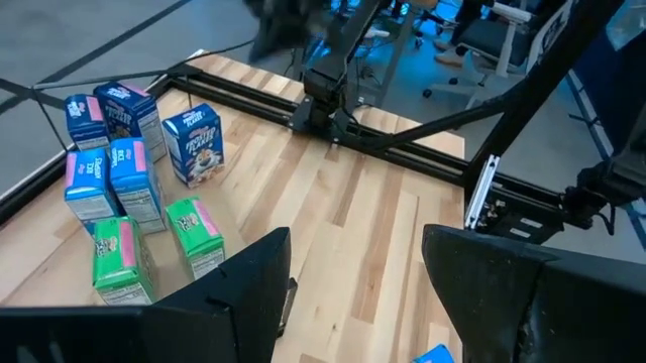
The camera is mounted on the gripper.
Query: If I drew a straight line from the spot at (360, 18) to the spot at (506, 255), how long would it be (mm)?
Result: 731 millimeters.
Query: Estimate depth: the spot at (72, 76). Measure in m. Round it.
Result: 1.95 meters.
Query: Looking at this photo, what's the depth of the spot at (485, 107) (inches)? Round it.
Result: 25 inches.
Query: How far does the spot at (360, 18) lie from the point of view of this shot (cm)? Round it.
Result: 70 centimeters.
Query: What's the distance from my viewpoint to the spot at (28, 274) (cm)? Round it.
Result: 46 centimeters.
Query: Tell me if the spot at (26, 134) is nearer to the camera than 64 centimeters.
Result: No.
